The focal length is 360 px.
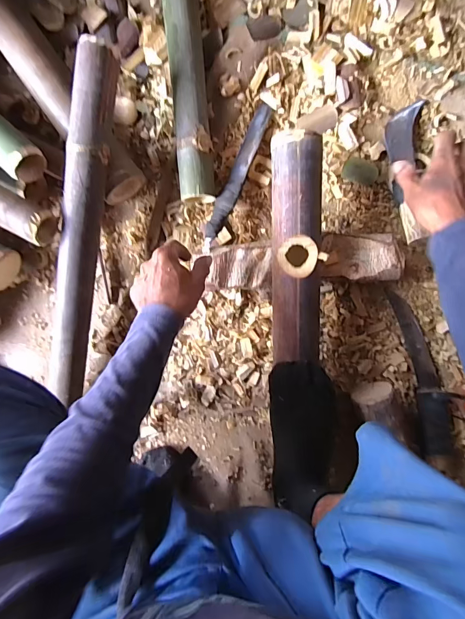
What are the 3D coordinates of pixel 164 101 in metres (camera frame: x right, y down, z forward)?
(-0.120, -0.365, 0.608)

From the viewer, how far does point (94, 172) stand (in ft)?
1.718

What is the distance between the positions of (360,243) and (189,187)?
282 millimetres

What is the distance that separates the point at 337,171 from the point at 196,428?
506 millimetres

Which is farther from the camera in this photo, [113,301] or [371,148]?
[113,301]

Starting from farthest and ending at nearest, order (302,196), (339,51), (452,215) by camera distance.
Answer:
(339,51)
(302,196)
(452,215)

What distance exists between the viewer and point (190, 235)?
615mm

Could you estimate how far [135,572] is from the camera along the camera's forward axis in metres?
0.391

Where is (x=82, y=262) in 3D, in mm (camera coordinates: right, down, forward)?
(-235, -73, 549)

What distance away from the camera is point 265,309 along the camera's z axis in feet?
2.017

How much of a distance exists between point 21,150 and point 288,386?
0.523 m

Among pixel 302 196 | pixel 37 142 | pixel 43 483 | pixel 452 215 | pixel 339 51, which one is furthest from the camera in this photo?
pixel 37 142

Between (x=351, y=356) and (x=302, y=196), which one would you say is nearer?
(x=302, y=196)

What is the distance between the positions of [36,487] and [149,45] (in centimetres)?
67.1

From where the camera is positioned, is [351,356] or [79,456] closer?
[79,456]

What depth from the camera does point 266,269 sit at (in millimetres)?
567

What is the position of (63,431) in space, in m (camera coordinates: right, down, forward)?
(-0.165, 0.118, 0.346)

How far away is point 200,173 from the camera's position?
0.560 m

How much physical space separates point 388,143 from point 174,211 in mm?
367

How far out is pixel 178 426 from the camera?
65.6cm

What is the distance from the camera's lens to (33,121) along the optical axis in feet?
2.050

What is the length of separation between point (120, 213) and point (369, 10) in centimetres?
52.7

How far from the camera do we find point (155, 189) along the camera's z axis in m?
0.626
